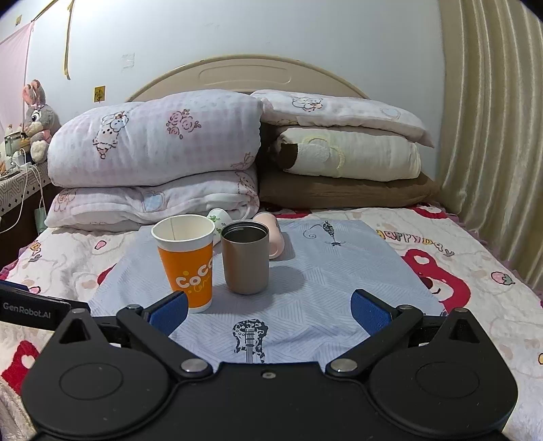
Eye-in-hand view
1. From the camera's view, to reach the orange paper cup, which way must the blue-grey cloth at 302,319 travel horizontally?
left
2. Tell me whether the taupe metal tumbler needs to go down or up in the image to reach the blue-grey cloth at 302,319.
down
3. Is the taupe metal tumbler narrow enough to fit between fingers with a 2 in opening?
no
4. With respect to the image's vertical axis, is the blue-grey cloth at 302,319 displaced down or up from the orange paper cup?
down
